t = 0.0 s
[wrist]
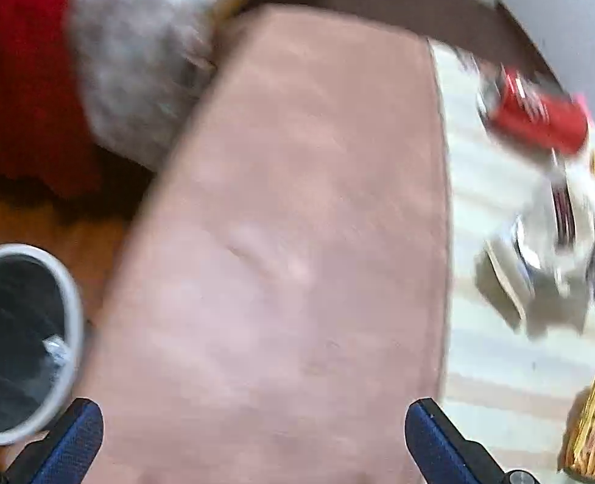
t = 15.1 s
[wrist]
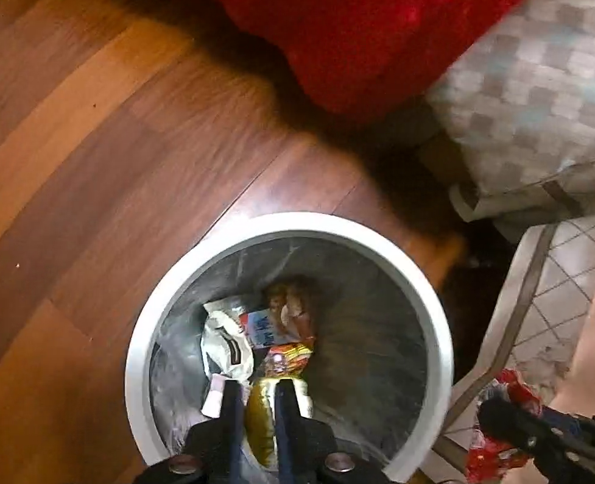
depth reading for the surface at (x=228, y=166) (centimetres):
53.5
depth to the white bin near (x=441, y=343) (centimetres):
27.1
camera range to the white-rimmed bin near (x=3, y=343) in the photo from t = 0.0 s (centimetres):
42.4
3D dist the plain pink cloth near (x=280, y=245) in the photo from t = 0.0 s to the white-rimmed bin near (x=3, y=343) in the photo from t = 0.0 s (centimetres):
50.2
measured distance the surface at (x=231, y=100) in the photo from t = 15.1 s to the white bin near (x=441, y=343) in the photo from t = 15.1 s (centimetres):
46.6
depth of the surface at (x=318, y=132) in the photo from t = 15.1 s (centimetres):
58.5
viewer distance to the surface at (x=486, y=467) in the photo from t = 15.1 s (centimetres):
15.8
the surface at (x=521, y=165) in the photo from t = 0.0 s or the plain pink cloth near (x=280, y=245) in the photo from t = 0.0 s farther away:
surface at (x=521, y=165) in the photo from t = 0.0 s
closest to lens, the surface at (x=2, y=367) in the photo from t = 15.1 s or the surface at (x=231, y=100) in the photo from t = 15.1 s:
surface at (x=2, y=367) in the photo from t = 15.1 s
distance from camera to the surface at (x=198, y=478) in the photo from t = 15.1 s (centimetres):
6.6
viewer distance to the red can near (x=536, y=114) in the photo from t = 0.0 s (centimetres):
27.3
